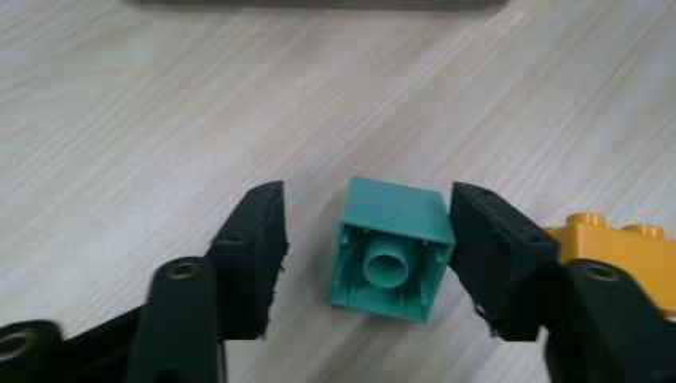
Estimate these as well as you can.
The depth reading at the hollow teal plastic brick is 85 millimetres.
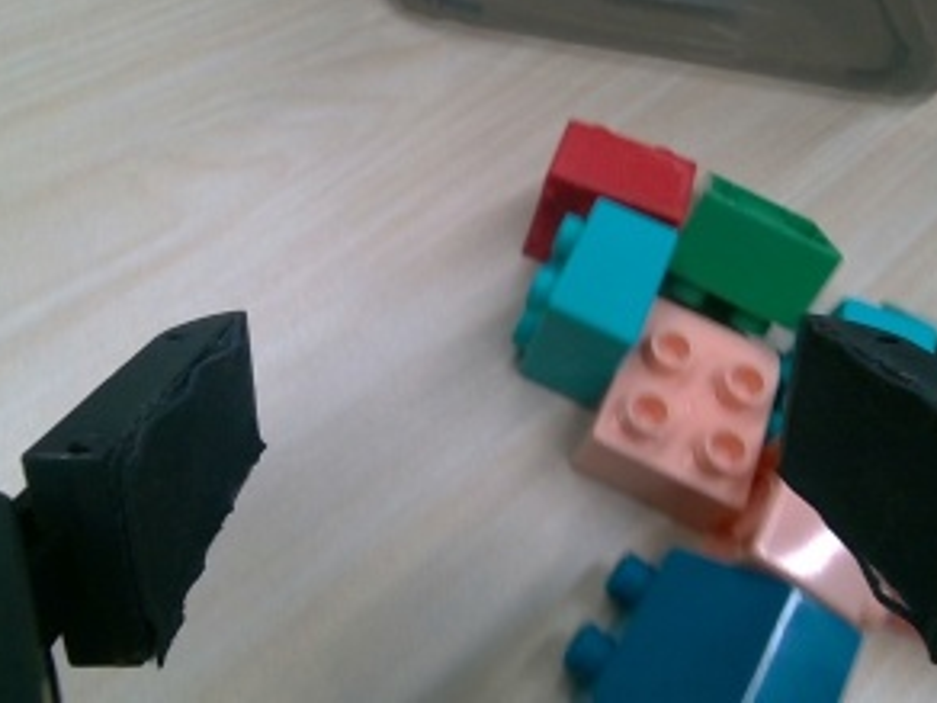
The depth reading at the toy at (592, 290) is 139 millimetres.
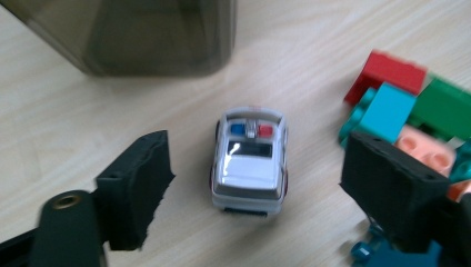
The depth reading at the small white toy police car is 107 millimetres.
